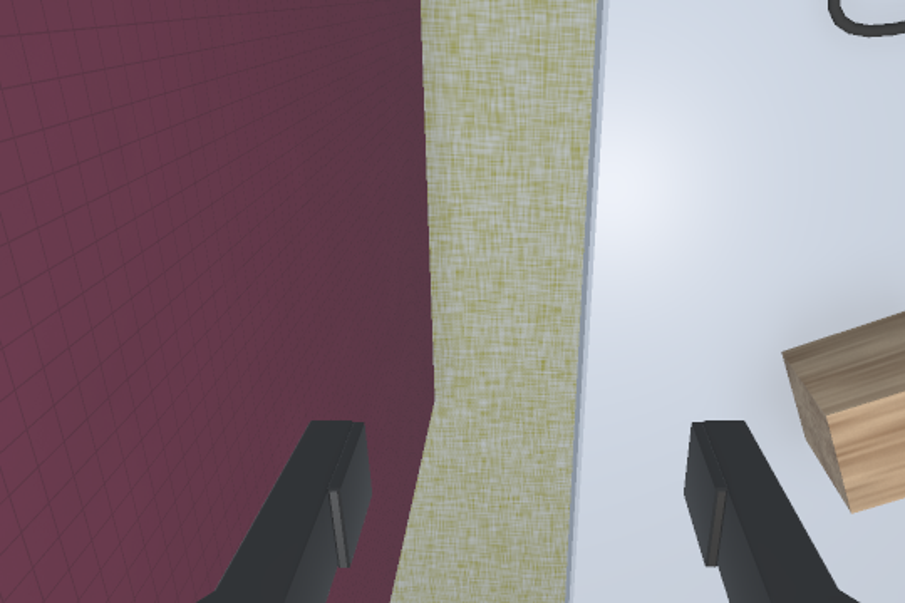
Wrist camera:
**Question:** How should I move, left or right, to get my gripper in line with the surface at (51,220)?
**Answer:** left

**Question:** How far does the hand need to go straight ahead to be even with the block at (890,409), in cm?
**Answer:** 10.7cm

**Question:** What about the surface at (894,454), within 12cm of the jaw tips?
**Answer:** no

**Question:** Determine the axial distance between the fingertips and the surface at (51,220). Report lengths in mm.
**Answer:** 82mm

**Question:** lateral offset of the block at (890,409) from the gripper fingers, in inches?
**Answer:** right by 5.5in

